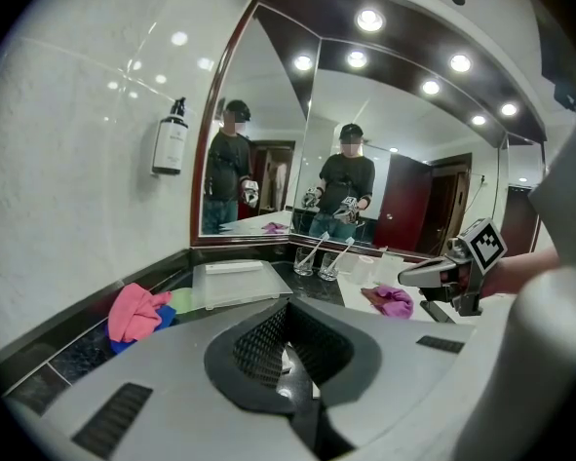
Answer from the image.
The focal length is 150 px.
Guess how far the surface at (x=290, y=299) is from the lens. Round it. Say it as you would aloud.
Ten centimetres

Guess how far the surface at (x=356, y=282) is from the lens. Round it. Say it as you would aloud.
Fifty-seven centimetres

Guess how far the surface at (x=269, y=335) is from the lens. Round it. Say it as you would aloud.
Eight centimetres

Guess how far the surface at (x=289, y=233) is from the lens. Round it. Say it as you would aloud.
Sixty-four centimetres

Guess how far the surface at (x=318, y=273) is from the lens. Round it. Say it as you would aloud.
Sixty centimetres

